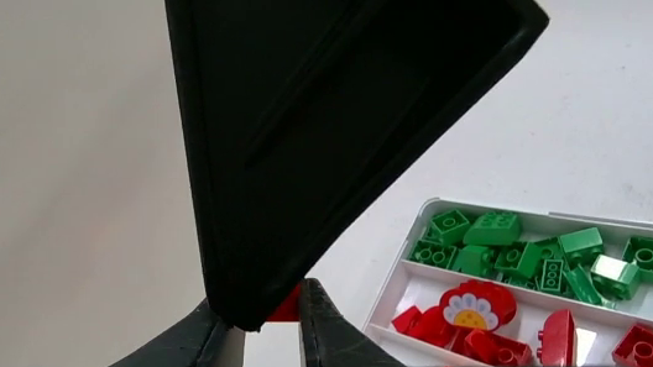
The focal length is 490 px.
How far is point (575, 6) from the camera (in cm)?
66.1
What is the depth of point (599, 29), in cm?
61.8
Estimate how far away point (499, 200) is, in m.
0.55
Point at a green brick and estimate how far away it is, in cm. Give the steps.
Position in the image: (499, 227)
Endpoints: (470, 228), (521, 228)
Size in the image = 521 - 470 = 51 px
Physical size ~ 4.9 cm
Distance from the camera = focal length * physical size / size in the image = 490 * 4.9 / 51 = 47.1 cm
